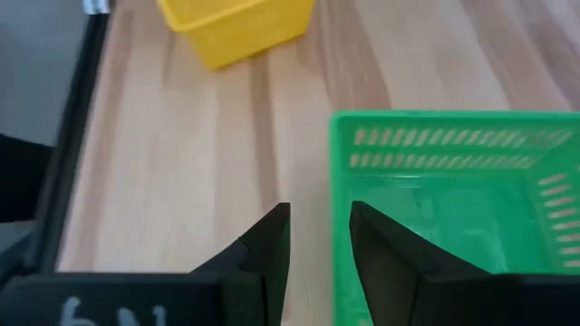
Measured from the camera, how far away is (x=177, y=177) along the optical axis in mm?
205

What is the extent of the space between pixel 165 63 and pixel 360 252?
234mm

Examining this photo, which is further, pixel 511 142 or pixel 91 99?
pixel 91 99

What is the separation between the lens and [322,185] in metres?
0.20

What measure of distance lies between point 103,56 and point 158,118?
0.301 ft

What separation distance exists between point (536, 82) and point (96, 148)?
341 mm

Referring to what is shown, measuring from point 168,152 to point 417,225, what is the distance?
0.586ft

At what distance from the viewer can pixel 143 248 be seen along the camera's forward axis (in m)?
0.19

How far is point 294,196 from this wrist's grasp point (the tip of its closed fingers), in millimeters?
88

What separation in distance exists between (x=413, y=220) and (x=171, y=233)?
15.6 cm

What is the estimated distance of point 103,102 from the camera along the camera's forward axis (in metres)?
0.23

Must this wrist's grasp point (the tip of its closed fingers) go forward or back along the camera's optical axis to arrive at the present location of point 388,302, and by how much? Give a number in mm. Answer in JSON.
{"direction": "back", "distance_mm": 37}

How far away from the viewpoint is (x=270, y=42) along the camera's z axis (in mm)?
244

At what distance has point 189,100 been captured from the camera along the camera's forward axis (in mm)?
232

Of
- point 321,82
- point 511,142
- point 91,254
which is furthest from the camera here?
point 321,82

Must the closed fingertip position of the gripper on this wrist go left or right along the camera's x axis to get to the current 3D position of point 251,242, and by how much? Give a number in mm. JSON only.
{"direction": "left", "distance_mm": 21}

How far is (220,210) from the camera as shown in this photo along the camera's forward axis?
19.4 centimetres

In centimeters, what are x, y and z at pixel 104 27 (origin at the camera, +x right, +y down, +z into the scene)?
(-17.6, -12.9, 27.3)

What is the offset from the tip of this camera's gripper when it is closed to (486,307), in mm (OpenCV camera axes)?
(16, 1, -69)

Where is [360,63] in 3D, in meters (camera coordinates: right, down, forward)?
(0.056, -0.083, 0.240)

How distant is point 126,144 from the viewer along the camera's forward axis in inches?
8.58

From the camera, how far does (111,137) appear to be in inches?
8.71

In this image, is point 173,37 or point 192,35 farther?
point 173,37

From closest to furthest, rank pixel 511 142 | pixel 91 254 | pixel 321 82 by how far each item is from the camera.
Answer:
1. pixel 511 142
2. pixel 91 254
3. pixel 321 82

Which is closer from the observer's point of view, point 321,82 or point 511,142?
point 511,142

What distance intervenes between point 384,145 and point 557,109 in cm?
15.4

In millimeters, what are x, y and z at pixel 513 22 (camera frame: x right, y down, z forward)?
(193, -124, 252)
